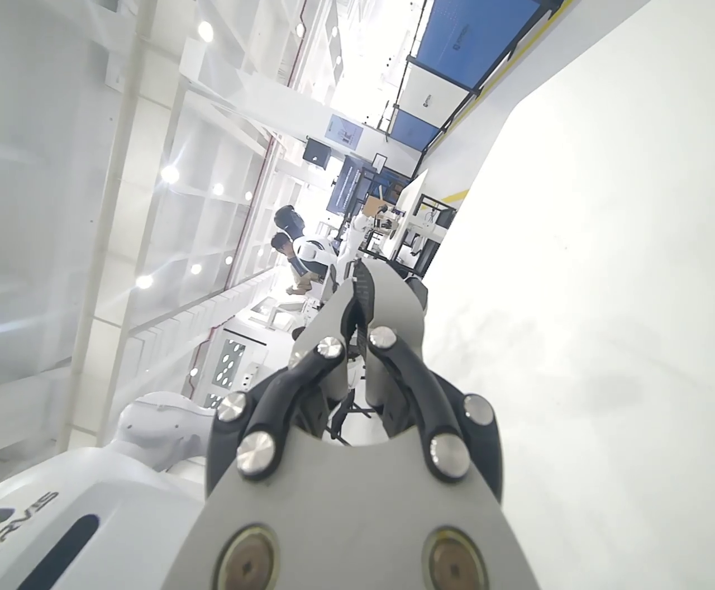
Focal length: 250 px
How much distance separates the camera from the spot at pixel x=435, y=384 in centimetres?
7.3
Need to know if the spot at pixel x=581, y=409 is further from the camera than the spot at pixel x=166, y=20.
No.
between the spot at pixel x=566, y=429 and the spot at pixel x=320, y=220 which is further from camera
spot at pixel x=320, y=220
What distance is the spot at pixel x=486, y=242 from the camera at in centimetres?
42.9
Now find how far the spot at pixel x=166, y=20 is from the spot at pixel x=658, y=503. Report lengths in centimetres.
415.2
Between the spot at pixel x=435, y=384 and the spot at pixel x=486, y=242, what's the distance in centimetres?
40.6
